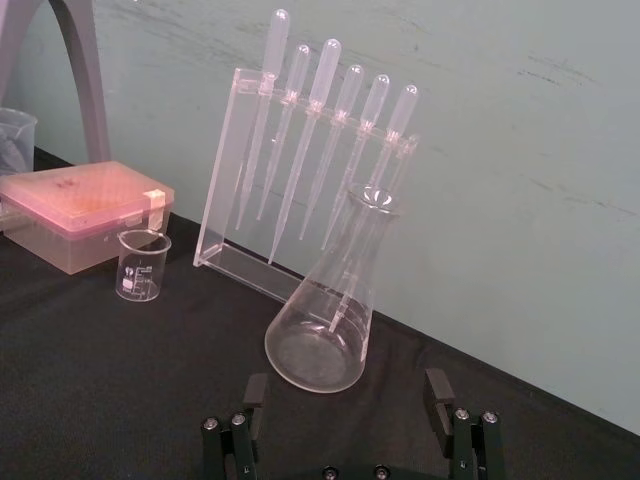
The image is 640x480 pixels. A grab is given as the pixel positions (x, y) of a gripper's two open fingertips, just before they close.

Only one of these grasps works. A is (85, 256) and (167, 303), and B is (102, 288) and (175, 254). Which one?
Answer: B

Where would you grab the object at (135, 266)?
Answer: [[101, 266], [179, 273]]

